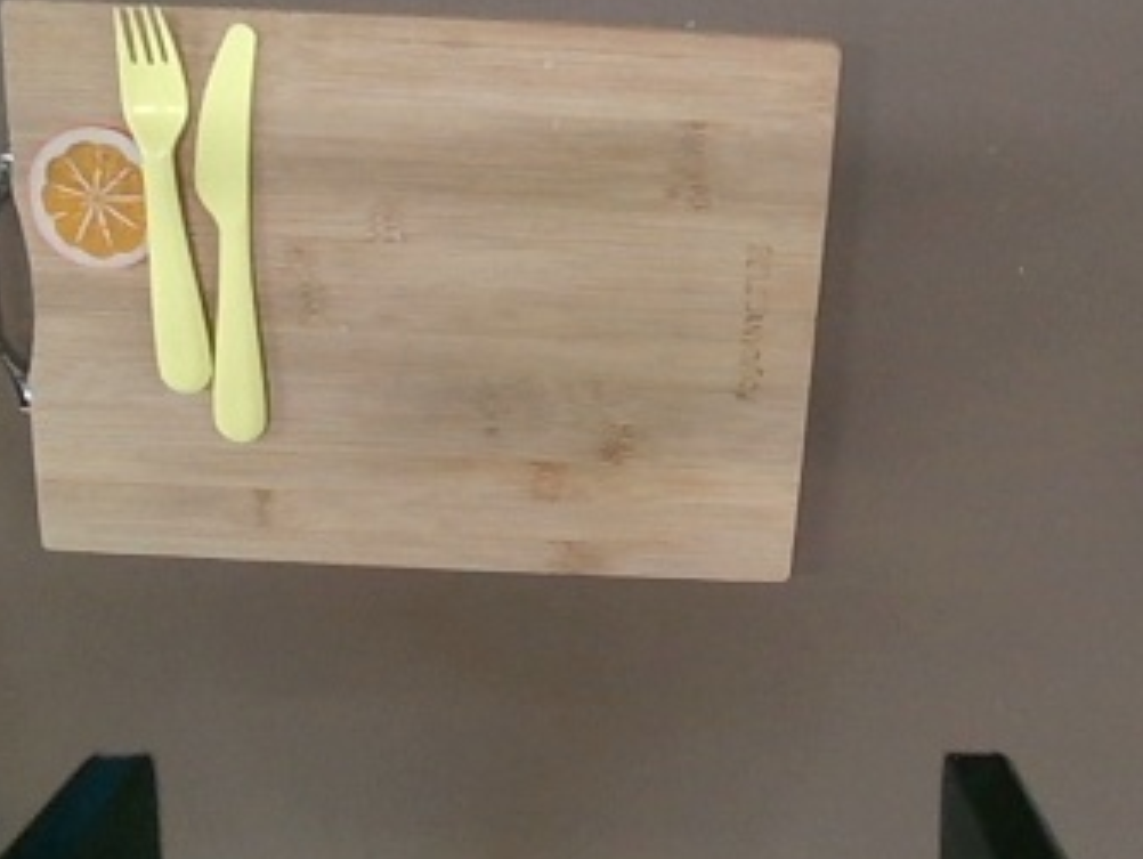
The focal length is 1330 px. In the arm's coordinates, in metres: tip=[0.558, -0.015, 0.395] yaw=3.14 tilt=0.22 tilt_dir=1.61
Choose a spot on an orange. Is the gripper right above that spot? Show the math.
Orange: at (90, 207)
Going straight down, the gripper lands at: (599, 142)
Gap right in the picture: about -0.204 m
Gap up in the picture: about -0.020 m
Picture right, in the arm's axes = (cos(yaw), sin(yaw)) = (cos(3.14), sin(3.14)) = (-1.000, 0.002)
Picture up, in the arm's axes = (-sin(yaw), cos(yaw)) = (-0.002, -1.000)
Move = gap right * picture right + gap up * picture up = -0.204 * (-1.000, 0.002) + (-0.020) * (-0.002, -1.000) = (0.204, 0.020) m
Goal = tip + move = (0.558, -0.015) + (0.204, 0.020) = (0.762, 0.005) m
Length of the move = sqrt(0.204^2 + 0.020^2) = 0.205 m
Lined up (within 0.02 m)? 0.205 >= 0.02, so no
